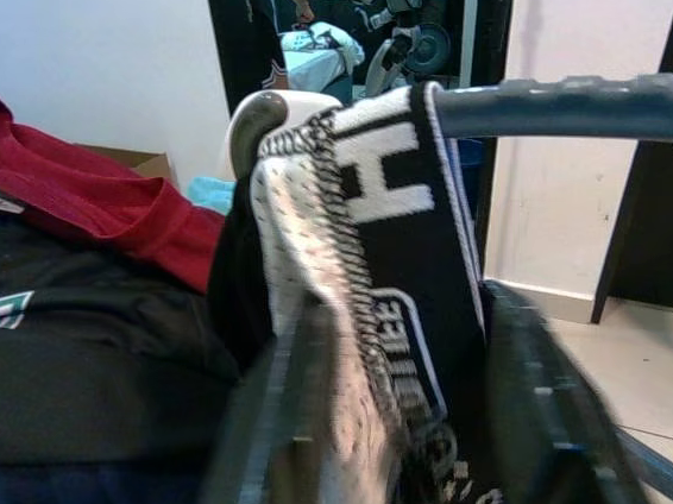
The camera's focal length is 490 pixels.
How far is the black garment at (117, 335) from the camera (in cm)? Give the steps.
Physical span: about 12.4 cm
Edge pixels: (117, 254), (117, 460)
Span in the image = 460 - 254 = 206 px
Distance = focal length * physical span / span in the image = 490 * 12.4 / 206 = 29.5 cm
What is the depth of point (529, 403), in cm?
7.2
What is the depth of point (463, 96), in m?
0.080
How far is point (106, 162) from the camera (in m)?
0.350
